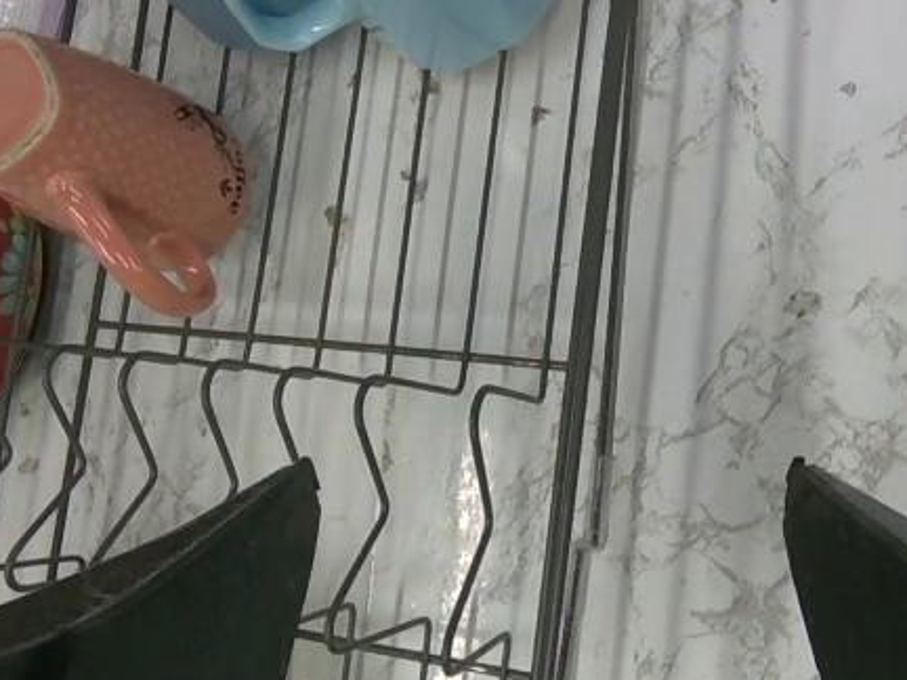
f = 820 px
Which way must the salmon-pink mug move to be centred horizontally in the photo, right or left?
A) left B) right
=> B
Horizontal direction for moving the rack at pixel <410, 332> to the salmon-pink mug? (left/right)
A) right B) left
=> B
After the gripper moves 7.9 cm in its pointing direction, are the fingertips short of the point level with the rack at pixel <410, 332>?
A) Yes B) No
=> A
